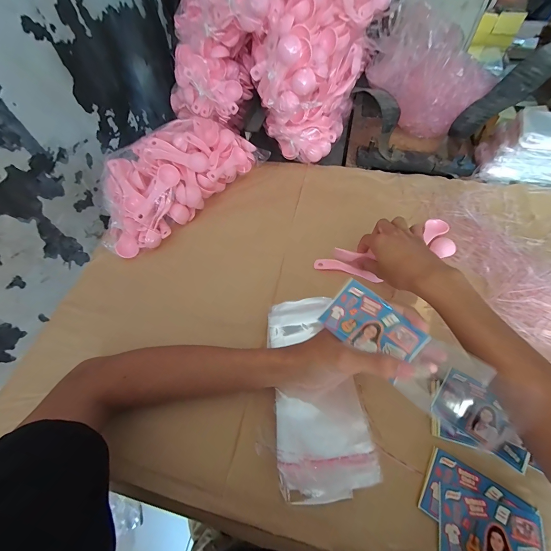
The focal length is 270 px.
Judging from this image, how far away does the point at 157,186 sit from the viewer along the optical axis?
18.09 inches

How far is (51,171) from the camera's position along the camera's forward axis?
0.835m

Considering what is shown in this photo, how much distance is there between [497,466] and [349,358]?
21.1cm

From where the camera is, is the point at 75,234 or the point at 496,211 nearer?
the point at 496,211

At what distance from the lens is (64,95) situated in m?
0.848

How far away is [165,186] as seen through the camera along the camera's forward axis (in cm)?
46.4

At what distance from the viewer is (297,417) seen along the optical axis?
11.77 inches

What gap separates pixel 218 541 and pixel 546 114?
97.3cm

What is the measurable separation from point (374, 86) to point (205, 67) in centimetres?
35.2

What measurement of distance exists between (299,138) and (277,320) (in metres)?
0.405

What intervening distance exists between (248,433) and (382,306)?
0.209m

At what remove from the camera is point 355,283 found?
282 mm

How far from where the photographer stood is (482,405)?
0.298m

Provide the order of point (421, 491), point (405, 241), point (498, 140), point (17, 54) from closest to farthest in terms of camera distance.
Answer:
1. point (421, 491)
2. point (405, 241)
3. point (498, 140)
4. point (17, 54)

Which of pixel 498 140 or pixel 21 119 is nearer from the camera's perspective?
pixel 498 140

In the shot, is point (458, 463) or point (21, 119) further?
point (21, 119)

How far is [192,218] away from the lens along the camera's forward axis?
1.673 feet

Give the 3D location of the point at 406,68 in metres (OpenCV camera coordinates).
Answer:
(0.268, -0.423, 0.549)

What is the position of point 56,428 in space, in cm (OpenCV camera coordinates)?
(-51.4, 35.8, 63.0)

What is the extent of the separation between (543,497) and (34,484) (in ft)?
2.929

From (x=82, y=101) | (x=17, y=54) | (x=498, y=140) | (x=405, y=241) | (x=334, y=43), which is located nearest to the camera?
(x=405, y=241)

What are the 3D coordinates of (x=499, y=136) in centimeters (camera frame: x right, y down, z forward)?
(45.6, -28.2, 54.5)

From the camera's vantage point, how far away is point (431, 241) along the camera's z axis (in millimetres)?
447
